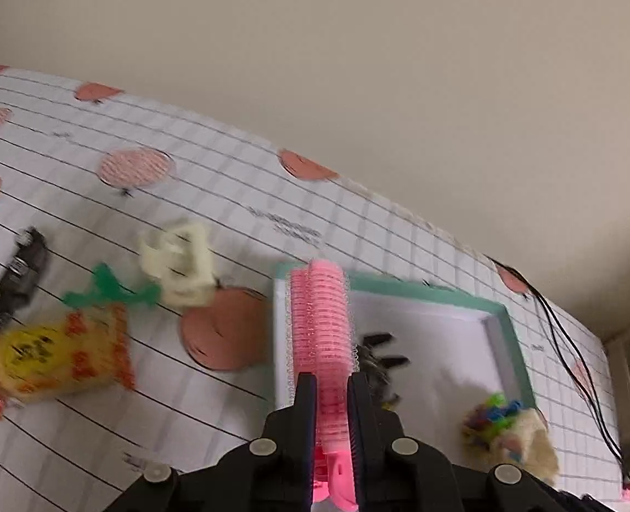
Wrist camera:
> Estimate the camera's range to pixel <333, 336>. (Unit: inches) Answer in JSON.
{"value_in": 5.4}
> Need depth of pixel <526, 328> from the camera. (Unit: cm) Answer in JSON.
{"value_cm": 33.7}
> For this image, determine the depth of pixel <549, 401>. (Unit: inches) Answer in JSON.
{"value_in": 11.1}
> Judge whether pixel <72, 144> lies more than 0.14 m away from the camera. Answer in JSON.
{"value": true}
